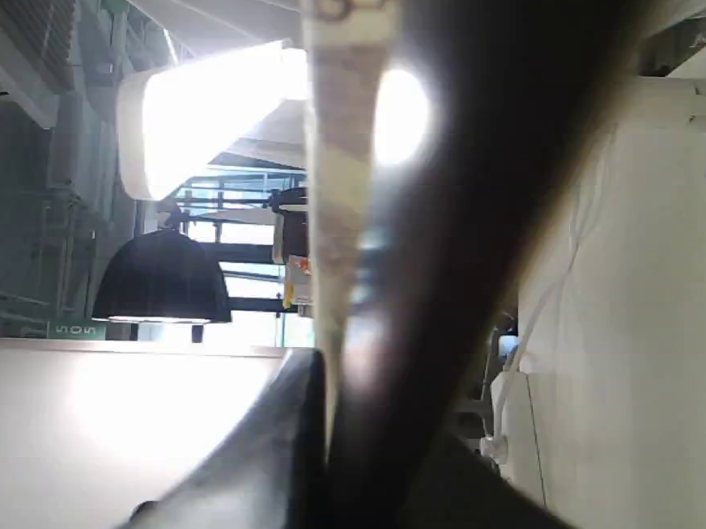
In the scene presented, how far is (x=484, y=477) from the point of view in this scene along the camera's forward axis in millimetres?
79

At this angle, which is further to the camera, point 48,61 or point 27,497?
point 48,61

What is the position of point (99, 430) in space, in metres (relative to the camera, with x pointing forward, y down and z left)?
(4.400, 0.975, 1.487)

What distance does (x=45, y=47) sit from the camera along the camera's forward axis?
4.99 m

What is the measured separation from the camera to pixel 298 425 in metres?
0.09

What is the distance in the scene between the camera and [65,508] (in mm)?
4132

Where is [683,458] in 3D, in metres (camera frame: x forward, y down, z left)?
(0.587, 0.149, -0.255)

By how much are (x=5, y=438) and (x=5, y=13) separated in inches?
98.98

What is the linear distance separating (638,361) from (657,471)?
0.304ft

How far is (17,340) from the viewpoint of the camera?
469.2 centimetres

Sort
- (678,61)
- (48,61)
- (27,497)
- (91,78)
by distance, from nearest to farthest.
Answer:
(678,61), (27,497), (48,61), (91,78)

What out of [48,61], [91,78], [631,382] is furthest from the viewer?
[91,78]

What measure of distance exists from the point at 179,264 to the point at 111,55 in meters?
2.85

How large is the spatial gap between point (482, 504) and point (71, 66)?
5979mm

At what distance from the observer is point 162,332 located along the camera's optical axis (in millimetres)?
5315

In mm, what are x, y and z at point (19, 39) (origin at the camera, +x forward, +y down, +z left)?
(4587, -1415, 2095)

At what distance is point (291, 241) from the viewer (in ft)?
11.96

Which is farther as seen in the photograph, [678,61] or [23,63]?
[23,63]

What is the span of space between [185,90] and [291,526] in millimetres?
217

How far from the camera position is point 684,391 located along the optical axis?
58.7cm

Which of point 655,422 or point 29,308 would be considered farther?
point 29,308

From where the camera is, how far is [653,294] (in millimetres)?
639

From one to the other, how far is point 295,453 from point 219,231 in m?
5.27
